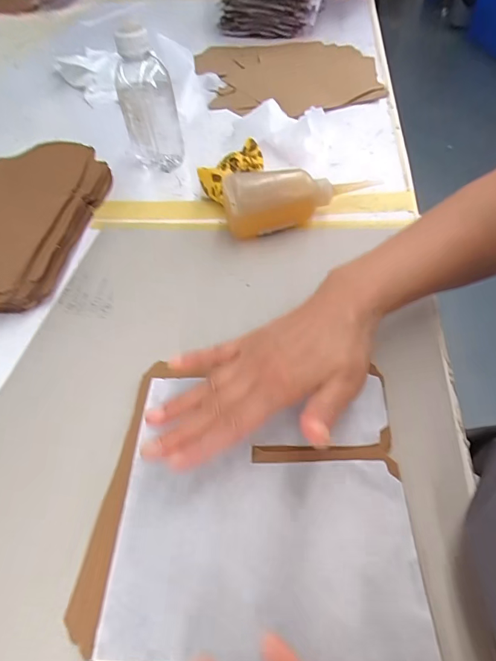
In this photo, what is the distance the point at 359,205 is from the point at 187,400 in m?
0.322

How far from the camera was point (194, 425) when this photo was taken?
0.847 ft

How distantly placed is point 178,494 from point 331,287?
0.588 ft

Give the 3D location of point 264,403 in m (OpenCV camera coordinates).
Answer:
(0.010, 0.045, 0.252)

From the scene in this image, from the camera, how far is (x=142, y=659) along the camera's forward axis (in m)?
0.218

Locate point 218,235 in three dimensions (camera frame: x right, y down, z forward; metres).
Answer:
(-0.034, -0.108, 0.458)

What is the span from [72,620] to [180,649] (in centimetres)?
6.8

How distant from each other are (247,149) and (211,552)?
0.440 metres

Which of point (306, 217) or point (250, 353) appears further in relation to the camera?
point (306, 217)

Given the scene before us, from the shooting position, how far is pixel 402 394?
310 mm

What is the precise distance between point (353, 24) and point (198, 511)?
4.532 feet

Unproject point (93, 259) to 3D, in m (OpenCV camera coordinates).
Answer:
(-0.170, -0.079, 0.446)

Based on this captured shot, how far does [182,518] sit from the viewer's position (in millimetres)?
265

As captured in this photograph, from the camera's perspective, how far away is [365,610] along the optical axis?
0.734 ft

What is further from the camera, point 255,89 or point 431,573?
point 255,89

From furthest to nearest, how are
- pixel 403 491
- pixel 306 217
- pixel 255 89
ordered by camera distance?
1. pixel 255 89
2. pixel 306 217
3. pixel 403 491

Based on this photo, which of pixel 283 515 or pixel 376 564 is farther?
pixel 283 515

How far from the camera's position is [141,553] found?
252 millimetres

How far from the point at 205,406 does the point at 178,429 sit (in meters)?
0.022

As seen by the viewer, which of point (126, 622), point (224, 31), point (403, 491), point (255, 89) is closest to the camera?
point (126, 622)

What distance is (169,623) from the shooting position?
22.7 cm

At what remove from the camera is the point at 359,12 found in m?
1.149

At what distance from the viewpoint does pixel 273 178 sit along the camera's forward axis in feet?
1.383
